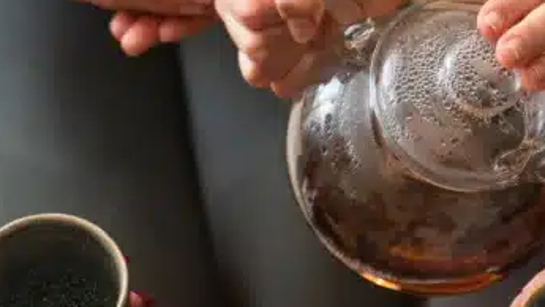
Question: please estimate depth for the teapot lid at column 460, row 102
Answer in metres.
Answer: 0.937 m

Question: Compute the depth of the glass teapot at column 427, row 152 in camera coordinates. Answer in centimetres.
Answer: 92.7 cm

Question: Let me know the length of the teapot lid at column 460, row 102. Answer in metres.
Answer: 0.093 m

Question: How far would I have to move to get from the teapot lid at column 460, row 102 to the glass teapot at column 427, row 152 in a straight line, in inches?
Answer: 1.1 in

